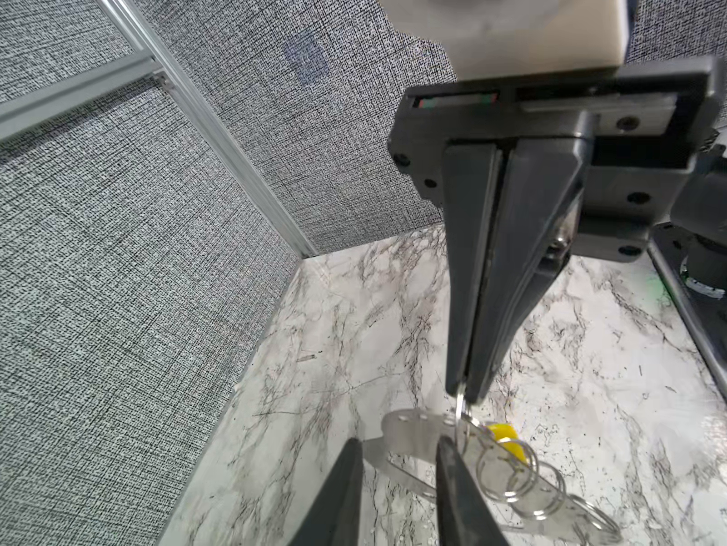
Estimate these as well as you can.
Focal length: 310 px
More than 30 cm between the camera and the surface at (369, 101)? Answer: yes
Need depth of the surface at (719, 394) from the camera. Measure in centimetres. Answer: around 25.6 cm
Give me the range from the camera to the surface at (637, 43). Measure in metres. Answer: around 0.432 m
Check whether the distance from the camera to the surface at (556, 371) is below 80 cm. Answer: yes
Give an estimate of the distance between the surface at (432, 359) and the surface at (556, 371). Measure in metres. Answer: around 0.164 m
